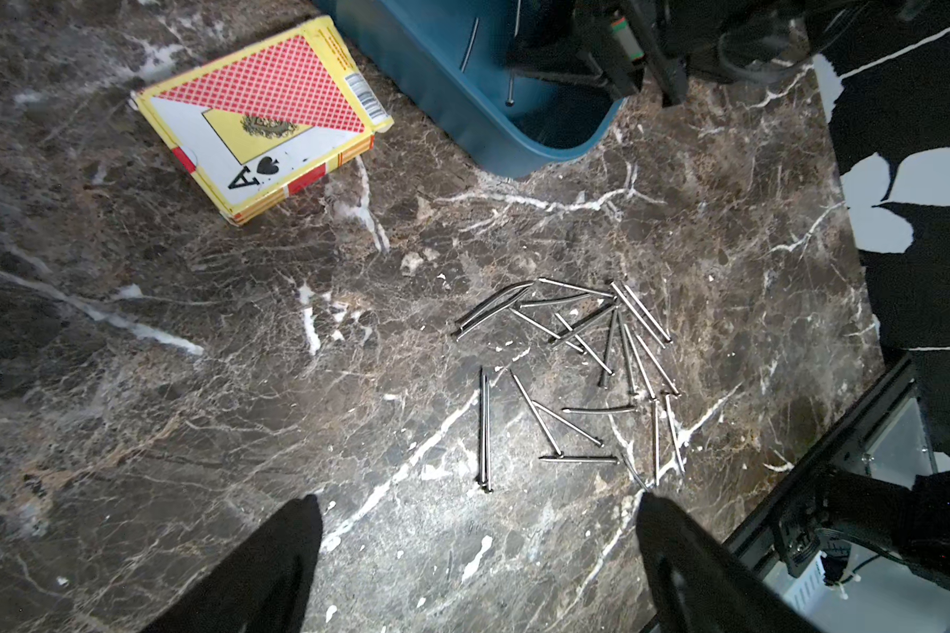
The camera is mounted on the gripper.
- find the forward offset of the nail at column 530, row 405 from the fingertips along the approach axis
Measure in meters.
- 0.147 meters.
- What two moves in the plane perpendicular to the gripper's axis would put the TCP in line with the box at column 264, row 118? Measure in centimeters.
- 11.5 centimeters to the left and 8.7 centimeters up.
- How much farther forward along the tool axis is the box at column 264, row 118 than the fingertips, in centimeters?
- 15.2 centimeters.
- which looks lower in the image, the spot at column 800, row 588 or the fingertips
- The spot at column 800, row 588.
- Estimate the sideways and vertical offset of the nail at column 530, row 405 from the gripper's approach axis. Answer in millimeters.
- 37 millimeters to the right and 92 millimeters down.
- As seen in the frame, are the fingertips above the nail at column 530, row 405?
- No.
